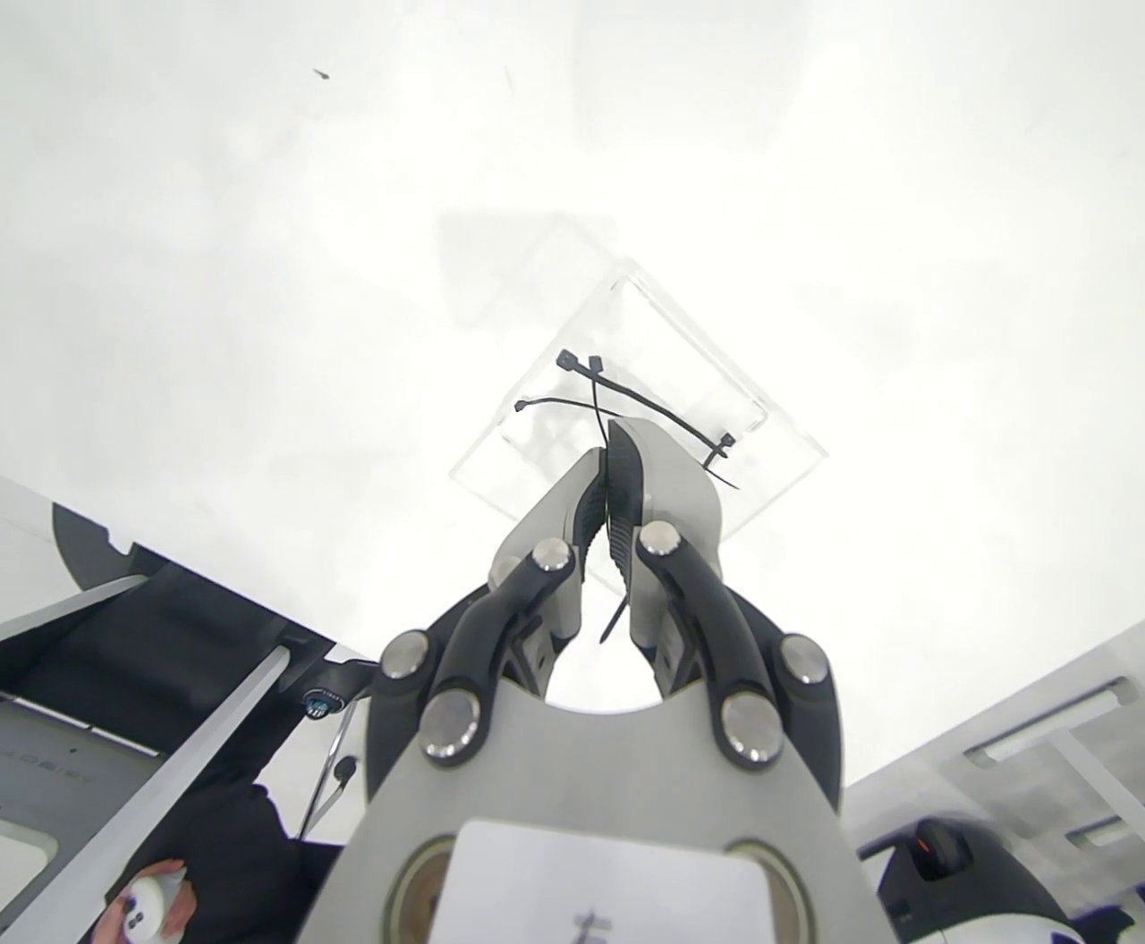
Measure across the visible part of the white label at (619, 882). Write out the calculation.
True size ≈ 3.5 cm
Opposite edges: (444, 882), (769, 882)
Size in pixels = 769 - 444 = 325 px
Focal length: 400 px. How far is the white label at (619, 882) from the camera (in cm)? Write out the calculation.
Depth = focal length × true size / size in pixels = 400 × 3.5 / 325 = 4.3 cm
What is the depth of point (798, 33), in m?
0.124
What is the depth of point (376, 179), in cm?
14.1
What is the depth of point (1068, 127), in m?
0.131
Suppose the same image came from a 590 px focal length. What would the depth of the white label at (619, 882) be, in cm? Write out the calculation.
Depth = focal length × true size / size in pixels = 590 × 3.5 / 325 = 6.4 cm
